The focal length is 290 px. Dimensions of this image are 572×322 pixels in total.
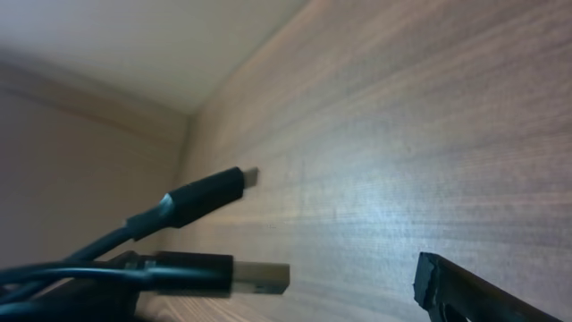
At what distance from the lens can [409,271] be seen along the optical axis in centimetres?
23.3

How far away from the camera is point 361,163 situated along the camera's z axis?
308mm

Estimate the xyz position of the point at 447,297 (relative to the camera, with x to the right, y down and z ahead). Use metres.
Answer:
(0.046, 0.038, 0.080)

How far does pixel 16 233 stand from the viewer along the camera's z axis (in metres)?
0.707

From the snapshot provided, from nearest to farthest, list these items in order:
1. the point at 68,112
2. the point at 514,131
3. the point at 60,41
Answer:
the point at 514,131 → the point at 60,41 → the point at 68,112

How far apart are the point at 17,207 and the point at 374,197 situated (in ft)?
2.869

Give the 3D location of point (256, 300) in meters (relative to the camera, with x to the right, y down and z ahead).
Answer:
(-0.037, 0.192, 0.397)

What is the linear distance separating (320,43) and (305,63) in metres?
0.039

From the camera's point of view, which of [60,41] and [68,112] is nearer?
[60,41]

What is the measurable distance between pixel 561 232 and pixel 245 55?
637mm

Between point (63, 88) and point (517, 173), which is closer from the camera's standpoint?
point (517, 173)

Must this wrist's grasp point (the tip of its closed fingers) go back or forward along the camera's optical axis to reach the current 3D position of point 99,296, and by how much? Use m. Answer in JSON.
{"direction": "back", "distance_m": 0.022}

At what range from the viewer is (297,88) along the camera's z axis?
459mm

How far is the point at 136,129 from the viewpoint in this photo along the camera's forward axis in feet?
2.943

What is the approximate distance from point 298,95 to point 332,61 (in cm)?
7.4

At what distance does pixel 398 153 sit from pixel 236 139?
0.391m

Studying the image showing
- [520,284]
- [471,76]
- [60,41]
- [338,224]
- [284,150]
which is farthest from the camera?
[60,41]

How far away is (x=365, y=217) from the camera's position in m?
0.283

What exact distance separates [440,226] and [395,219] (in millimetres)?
40

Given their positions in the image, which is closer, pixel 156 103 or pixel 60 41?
pixel 60 41

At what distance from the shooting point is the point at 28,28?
669mm

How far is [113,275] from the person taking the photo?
0.256 feet

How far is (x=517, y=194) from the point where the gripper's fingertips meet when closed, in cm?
18.1

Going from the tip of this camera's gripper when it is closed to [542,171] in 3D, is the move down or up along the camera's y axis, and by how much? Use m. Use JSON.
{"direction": "up", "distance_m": 0.028}

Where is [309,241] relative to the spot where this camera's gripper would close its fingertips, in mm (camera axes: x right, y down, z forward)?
(32, 60, 246)

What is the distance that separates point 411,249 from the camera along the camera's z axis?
0.237 m

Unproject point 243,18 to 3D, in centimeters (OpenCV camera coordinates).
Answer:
(-7.8, -28.2, 57.3)
